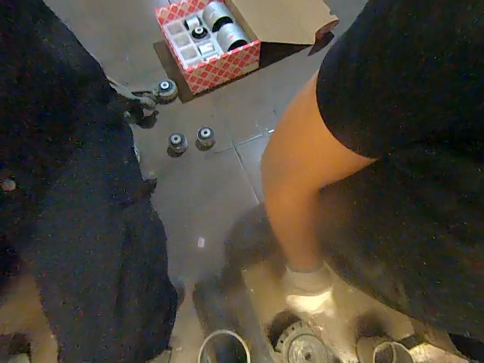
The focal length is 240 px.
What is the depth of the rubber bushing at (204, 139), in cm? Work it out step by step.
Edges: (205, 126), (205, 150)
Real span ≈ 6.3 cm
Span in the image = 150 − 126 = 24 px
Depth = focal length × real span ÷ span in the image = 240 × 6.3 ÷ 24 = 63.0 cm
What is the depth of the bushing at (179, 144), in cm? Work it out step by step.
Edges: (177, 133), (177, 153)
Real span ≈ 5.3 cm
Span in the image = 153 − 133 = 20 px
Depth = focal length × real span ÷ span in the image = 240 × 5.3 ÷ 20 = 63.6 cm
